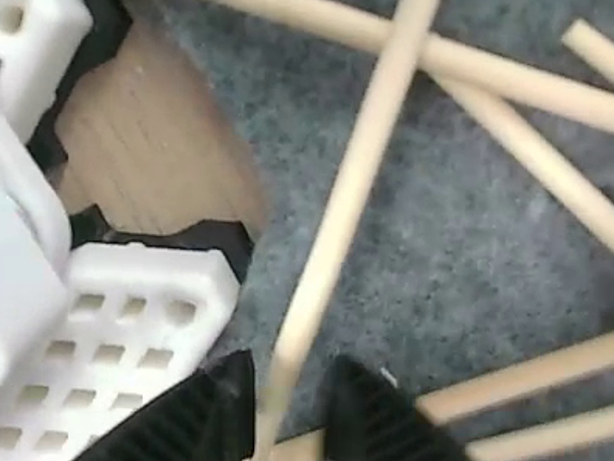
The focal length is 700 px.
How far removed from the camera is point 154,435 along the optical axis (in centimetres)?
10.3

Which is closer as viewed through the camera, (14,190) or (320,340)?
(14,190)

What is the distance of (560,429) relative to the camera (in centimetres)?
14.0

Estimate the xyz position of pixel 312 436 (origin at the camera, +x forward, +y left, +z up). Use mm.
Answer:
(146, -1, -44)

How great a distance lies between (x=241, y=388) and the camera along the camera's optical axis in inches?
4.69

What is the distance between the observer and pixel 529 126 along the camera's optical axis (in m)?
0.125

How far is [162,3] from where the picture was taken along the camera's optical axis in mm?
126

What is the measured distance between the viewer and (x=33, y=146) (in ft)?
0.455

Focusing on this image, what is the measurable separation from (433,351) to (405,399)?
0.095 ft

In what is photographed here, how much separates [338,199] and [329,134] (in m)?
0.018

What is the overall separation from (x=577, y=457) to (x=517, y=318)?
34mm

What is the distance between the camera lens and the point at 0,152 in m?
0.112

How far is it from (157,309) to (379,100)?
0.054 metres

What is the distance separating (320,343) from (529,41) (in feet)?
0.227

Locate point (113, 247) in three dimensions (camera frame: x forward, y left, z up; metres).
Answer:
(0.131, 0.036, -0.003)

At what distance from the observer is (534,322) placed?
5.39 inches

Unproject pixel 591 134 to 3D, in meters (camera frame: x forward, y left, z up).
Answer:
(0.127, -0.051, 0.017)

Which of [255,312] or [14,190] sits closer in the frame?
[14,190]

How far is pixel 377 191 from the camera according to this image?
0.133m

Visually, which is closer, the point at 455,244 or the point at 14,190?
the point at 14,190

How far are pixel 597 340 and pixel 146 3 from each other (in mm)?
107
